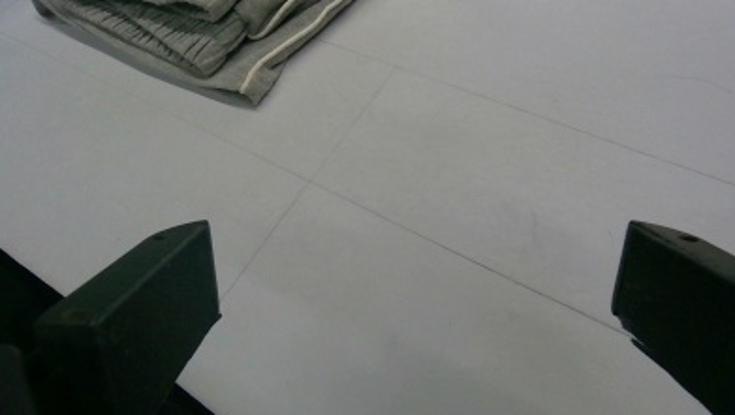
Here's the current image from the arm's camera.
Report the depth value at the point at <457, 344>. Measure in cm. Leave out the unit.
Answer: 16.9
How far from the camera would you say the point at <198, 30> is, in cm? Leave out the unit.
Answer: 24.6
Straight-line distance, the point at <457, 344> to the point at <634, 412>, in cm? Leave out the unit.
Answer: 6.9
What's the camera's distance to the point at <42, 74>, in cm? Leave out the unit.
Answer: 27.7
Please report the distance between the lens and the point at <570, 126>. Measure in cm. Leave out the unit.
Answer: 21.5
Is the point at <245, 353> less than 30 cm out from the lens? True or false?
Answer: True.
